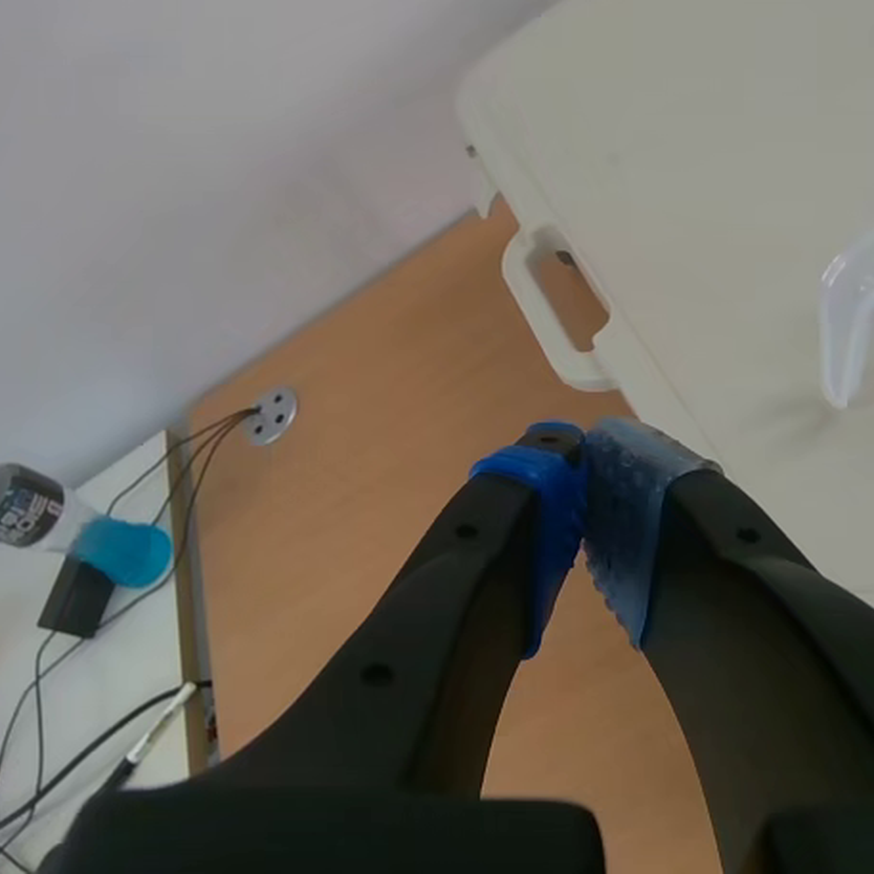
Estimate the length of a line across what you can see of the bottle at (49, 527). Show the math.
Physical size: about 6.0 cm
Edge pixels: (42, 549), (64, 488)
Apparent size = sqrt((64 - 42)^2 + (549 - 488)^2) = 65 px
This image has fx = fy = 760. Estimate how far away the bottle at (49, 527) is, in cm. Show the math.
Depth = focal length * physical size / apparent size = 760 * 6.0 / 65 = 70.2 cm
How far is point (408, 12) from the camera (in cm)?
69.6
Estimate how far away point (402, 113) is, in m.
0.763
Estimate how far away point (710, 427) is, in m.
0.362
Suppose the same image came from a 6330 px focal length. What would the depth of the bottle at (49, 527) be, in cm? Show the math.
Depth = focal length * physical size / apparent size = 6330 * 6.0 / 65 = 584.3 cm
